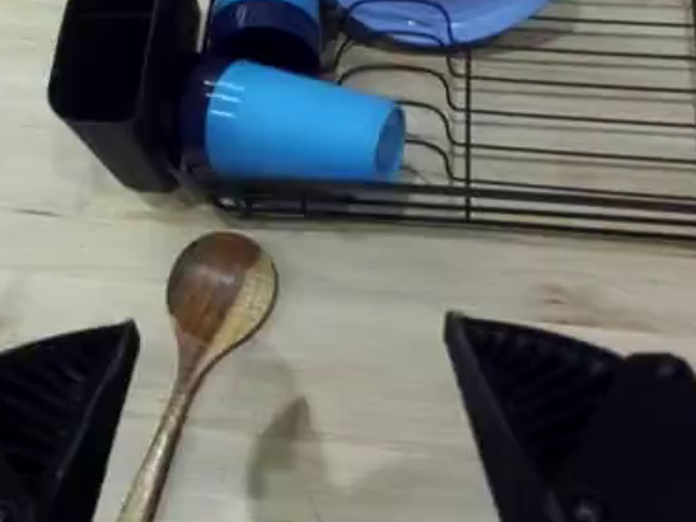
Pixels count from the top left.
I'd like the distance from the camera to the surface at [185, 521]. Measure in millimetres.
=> 410 millimetres
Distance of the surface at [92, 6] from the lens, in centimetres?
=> 39.8 centimetres
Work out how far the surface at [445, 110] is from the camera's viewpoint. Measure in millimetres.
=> 501 millimetres
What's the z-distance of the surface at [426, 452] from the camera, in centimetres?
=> 42.7 centimetres
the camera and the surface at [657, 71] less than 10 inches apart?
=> no
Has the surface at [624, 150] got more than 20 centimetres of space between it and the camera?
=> yes
